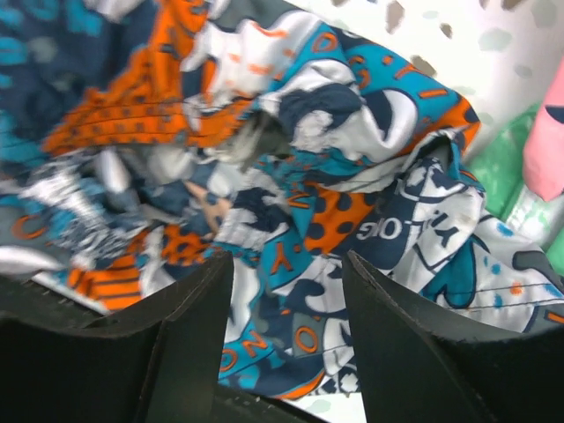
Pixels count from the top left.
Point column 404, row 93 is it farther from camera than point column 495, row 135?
No.

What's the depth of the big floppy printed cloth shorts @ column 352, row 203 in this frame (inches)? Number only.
9.1

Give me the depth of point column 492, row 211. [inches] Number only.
8.4

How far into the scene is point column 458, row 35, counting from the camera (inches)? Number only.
8.8

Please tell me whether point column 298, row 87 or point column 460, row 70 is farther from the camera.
point column 460, row 70

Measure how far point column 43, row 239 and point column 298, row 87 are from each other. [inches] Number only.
7.3

